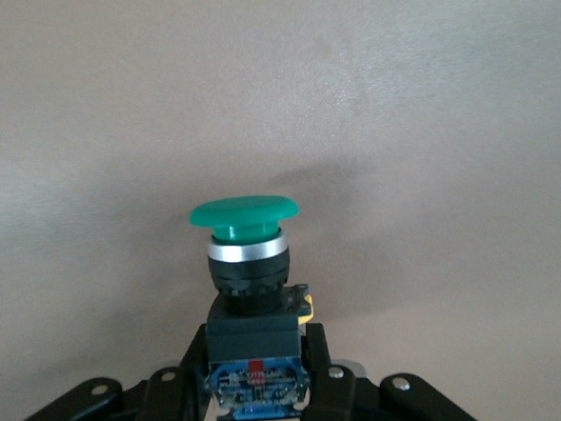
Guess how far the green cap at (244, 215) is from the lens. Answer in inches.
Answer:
4.8 in
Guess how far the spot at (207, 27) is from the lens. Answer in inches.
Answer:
6.5 in
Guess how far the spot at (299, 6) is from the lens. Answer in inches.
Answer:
6.5 in
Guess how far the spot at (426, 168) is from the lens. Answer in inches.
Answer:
7.1 in
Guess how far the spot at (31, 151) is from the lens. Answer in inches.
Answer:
6.8 in
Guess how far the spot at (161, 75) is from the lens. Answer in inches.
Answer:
6.7 in
